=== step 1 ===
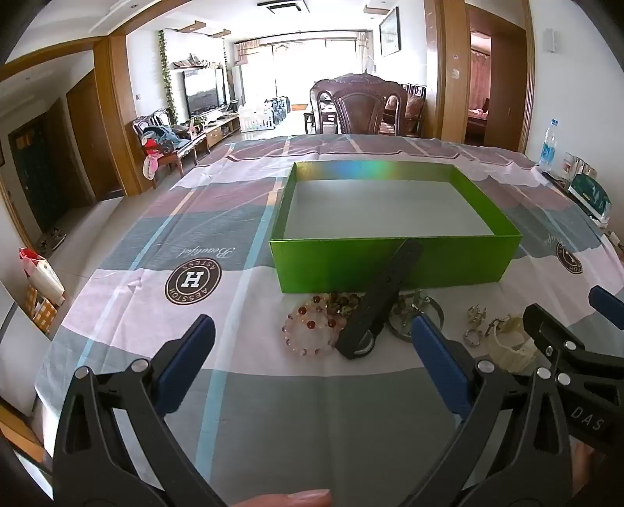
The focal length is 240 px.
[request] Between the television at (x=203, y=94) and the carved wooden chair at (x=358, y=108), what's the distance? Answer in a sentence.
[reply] The straight-line distance between the television at (x=203, y=94) and the carved wooden chair at (x=358, y=108) is 4.227 meters.
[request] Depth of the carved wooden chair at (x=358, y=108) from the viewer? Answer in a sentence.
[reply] The camera is separated from the carved wooden chair at (x=358, y=108) by 0.953 meters.
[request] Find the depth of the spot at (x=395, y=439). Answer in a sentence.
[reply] The spot at (x=395, y=439) appears at a camera distance of 0.132 meters.
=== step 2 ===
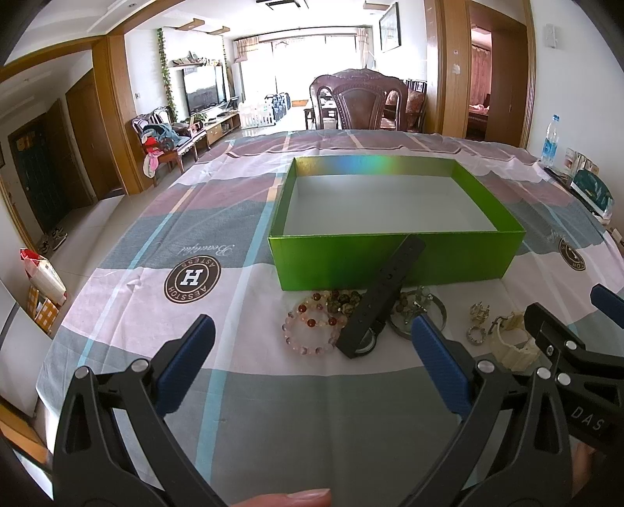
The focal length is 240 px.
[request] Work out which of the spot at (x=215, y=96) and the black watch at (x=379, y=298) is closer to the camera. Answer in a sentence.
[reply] Between the spot at (x=215, y=96) and the black watch at (x=379, y=298), the lens is nearest to the black watch at (x=379, y=298).
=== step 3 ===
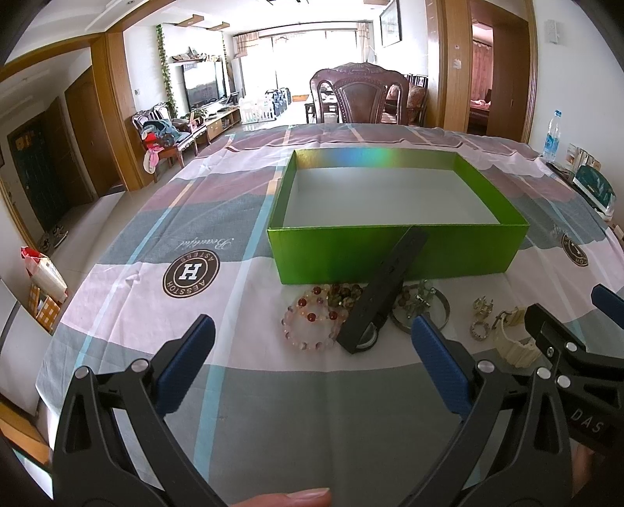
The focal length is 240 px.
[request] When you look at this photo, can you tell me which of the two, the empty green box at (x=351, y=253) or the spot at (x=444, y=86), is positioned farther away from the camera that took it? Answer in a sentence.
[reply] Of the empty green box at (x=351, y=253) and the spot at (x=444, y=86), the one farther from the camera is the spot at (x=444, y=86).
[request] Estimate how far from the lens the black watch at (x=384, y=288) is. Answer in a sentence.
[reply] In this image, the depth of the black watch at (x=384, y=288) is roughly 0.167 meters.
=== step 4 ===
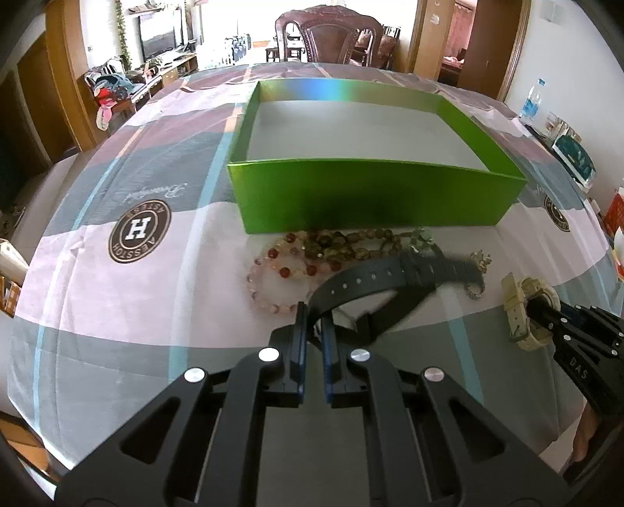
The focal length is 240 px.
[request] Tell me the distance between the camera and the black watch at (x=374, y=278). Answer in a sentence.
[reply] Seen from the camera, the black watch at (x=374, y=278) lies at a depth of 0.089 meters.
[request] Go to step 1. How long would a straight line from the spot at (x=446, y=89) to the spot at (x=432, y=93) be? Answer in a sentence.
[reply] distance from the spot at (x=446, y=89) to the spot at (x=432, y=93) is roughly 0.218 meters
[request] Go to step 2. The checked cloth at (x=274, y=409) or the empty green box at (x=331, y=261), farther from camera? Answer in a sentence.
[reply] Given the checked cloth at (x=274, y=409) and the empty green box at (x=331, y=261), the farther one from the lens is the empty green box.
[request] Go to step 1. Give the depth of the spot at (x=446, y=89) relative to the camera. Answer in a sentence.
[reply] The estimated depth of the spot at (x=446, y=89) from the camera is 1.617 meters.
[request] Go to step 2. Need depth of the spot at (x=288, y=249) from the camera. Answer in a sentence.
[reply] The z-distance from the camera to the spot at (x=288, y=249) is 0.213 meters.
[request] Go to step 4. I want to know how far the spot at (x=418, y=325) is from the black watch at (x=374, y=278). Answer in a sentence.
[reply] The estimated distance from the black watch at (x=374, y=278) to the spot at (x=418, y=325) is 0.101 meters.
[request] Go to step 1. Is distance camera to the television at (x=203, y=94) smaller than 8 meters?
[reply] yes
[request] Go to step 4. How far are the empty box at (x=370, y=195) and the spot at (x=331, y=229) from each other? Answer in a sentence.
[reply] The straight-line distance between the empty box at (x=370, y=195) and the spot at (x=331, y=229) is 0.047 meters.
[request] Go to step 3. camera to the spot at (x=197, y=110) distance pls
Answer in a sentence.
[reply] The camera is separated from the spot at (x=197, y=110) by 3.203 meters.
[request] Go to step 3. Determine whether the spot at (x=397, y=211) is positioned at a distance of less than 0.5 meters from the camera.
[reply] yes
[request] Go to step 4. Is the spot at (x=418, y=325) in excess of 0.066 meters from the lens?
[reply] yes
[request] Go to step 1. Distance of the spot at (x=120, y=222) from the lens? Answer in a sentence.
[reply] The spot at (x=120, y=222) has a depth from the camera of 2.067 meters.
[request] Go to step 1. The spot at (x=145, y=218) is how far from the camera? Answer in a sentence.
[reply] In camera coordinates, the spot at (x=145, y=218) has a depth of 0.425 meters.
